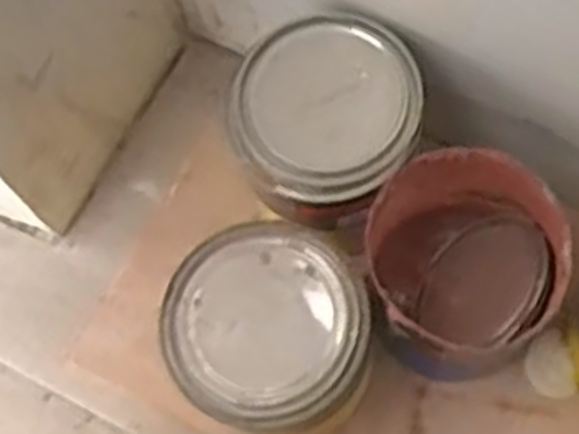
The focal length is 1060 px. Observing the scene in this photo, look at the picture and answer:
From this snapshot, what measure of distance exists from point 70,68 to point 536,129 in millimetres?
267

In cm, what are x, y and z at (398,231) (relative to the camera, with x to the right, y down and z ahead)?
(6.9, 0.9, 66.1)

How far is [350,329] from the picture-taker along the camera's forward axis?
1.760 ft

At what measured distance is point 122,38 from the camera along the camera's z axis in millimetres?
654

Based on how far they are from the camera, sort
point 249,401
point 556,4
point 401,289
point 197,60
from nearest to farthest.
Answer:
1. point 556,4
2. point 249,401
3. point 401,289
4. point 197,60

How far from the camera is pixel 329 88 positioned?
56.5 cm

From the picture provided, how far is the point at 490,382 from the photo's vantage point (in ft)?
2.106

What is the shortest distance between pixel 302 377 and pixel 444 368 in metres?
0.120

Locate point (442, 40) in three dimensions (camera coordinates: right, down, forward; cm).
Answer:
(8.3, -9.6, 56.7)

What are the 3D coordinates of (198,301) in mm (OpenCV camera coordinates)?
(-45, 43, 547)

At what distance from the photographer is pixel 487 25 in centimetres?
52.6

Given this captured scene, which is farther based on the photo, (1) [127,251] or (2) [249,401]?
(1) [127,251]

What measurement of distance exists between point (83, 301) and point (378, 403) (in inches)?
7.83

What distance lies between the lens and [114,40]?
64.6 centimetres

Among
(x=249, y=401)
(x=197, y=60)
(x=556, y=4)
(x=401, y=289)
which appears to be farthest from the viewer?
(x=197, y=60)

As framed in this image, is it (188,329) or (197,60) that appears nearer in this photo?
(188,329)

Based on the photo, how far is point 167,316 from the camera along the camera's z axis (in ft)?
1.791

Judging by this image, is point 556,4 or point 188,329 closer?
point 556,4

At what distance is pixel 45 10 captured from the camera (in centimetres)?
56.0

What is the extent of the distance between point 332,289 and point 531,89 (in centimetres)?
15.0

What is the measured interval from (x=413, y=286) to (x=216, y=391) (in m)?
0.162

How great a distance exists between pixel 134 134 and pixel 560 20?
1.068ft

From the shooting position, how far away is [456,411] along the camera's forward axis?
64.2 centimetres
